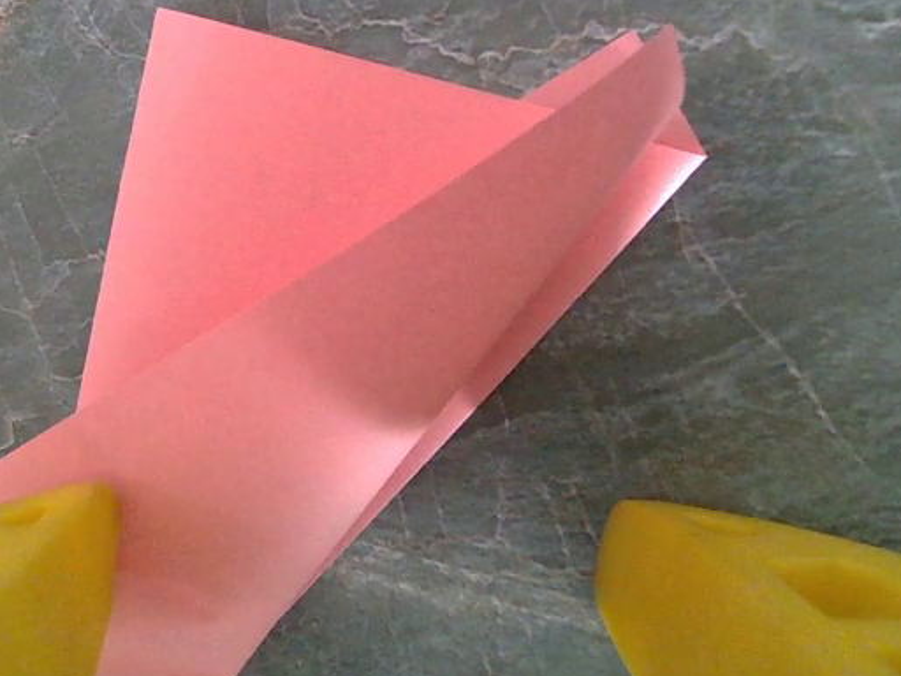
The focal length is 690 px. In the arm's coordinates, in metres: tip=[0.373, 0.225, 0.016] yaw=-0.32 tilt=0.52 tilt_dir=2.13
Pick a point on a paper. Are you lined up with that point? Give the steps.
Paper: at (351, 238)
Going straight down, the gripper lands at: (374, 517)
Offset right in the picture ≈ -0.005 m
Offset up in the picture ≈ 0.037 m
Picture right, in the arm's axes = (cos(yaw), sin(yaw)) = (cos(-0.32), sin(-0.32)) = (0.949, -0.315)
Picture up, in the arm's axes = (-sin(yaw), cos(yaw)) = (0.315, 0.949)
Move = offset right × picture right + offset up × picture up = -0.005 × (0.949, -0.315) + 0.037 × (0.315, 0.949) = (0.007, 0.037) m
Goal = tip + move = (0.373, 0.225) + (0.007, 0.037) = (0.380, 0.262) m
Distance to move = √(0.007² + 0.037²) = 0.038 m
Lined up (within 0.02 m)? 0.038 ≥ 0.02, so no
